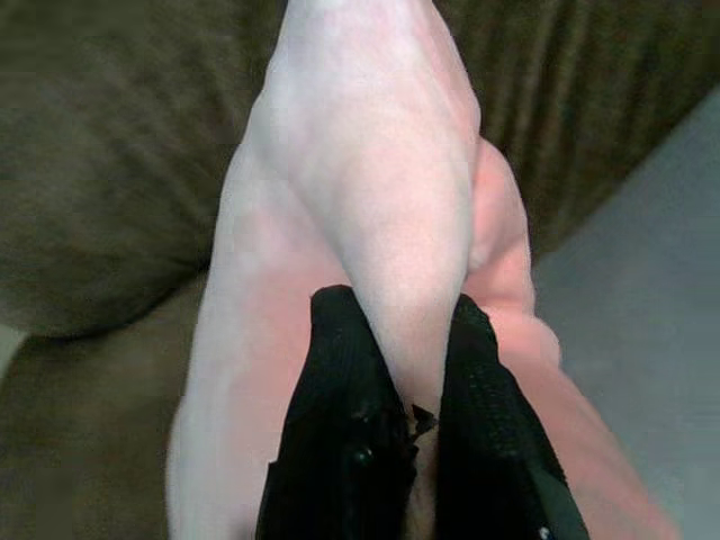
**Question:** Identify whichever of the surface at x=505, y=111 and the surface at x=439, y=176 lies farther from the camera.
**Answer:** surface at x=505, y=111

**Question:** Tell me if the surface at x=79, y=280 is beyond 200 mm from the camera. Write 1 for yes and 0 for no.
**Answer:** 1

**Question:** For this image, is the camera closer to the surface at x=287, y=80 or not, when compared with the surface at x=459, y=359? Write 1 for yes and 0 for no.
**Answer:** 0

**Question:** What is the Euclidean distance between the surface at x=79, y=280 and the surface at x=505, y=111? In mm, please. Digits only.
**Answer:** 421

